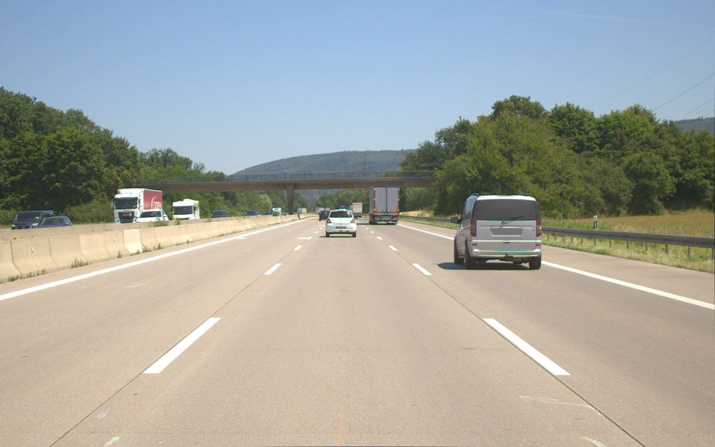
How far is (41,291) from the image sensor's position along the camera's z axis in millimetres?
23526

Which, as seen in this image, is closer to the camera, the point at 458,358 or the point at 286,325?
the point at 458,358

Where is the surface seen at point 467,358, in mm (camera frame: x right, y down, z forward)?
(1160, 1428, 13184)

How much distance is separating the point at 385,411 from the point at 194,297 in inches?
496

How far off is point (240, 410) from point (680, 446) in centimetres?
327

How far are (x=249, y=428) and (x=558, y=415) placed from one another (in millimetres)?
2326

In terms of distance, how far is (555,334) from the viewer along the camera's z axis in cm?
1586

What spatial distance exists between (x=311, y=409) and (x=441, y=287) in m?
15.2

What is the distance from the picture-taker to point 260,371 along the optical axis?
12.0 metres

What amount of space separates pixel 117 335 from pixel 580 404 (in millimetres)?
7047

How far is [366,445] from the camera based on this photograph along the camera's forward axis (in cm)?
832

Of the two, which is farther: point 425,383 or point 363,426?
point 425,383

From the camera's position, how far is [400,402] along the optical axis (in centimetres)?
1008

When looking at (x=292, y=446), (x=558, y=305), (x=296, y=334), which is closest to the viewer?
(x=292, y=446)

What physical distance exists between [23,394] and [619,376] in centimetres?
533

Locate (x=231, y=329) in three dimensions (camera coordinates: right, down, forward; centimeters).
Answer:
(-155, 138, 1603)

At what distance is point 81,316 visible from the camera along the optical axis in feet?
59.0

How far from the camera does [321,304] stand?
2020cm

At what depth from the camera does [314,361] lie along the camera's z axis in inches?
507

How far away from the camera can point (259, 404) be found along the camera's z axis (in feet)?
32.9

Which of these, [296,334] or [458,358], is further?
[296,334]

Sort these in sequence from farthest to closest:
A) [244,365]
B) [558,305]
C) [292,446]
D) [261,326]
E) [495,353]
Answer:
[558,305] > [261,326] > [495,353] > [244,365] > [292,446]

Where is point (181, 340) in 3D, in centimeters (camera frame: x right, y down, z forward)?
(-201, 141, 1485)
